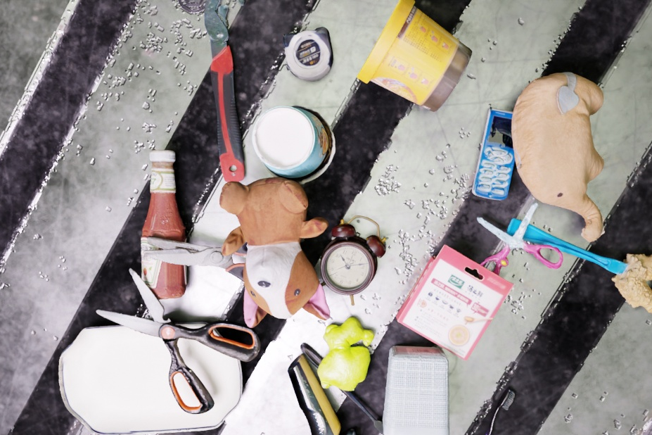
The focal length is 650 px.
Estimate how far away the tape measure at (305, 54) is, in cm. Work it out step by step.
Opposite edges: (308, 30), (308, 81)
Real size across the view ~ 7.0 cm
Size in pixels = 81 - 30 = 51 px
Distance = focal length * real size / size in pixels = 650 * 7.0 / 51 = 89.2 cm
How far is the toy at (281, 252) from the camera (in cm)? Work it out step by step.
Opposite edges: (277, 177), (277, 318)
Real size across the view ~ 18.5 cm
Size in pixels = 318 - 177 = 141 px
Distance = focal length * real size / size in pixels = 650 * 18.5 / 141 = 85.3 cm
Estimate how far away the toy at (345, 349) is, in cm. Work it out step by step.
Opposite edges: (353, 316), (340, 390)
Real size across the view ~ 10.7 cm
Size in pixels = sqrt((353 - 340)**2 + (390 - 316)**2) = 75 px
Distance = focal length * real size / size in pixels = 650 * 10.7 / 75 = 92.7 cm
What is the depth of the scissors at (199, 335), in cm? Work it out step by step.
Opposite edges: (96, 310), (210, 409)
Real size across the view ~ 20.9 cm
Size in pixels = sqrt((210 - 96)**2 + (409 - 310)**2) = 151 px
Distance = focal length * real size / size in pixels = 650 * 20.9 / 151 = 90.0 cm
